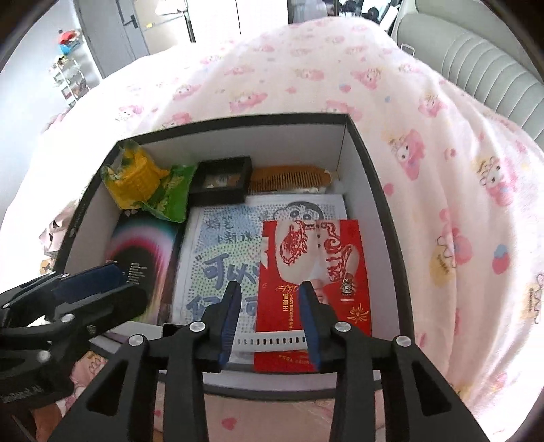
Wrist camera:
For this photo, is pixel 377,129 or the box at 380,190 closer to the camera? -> The box at 380,190
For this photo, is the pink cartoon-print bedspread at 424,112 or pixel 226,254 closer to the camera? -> Pixel 226,254
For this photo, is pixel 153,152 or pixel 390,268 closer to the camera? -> Pixel 390,268
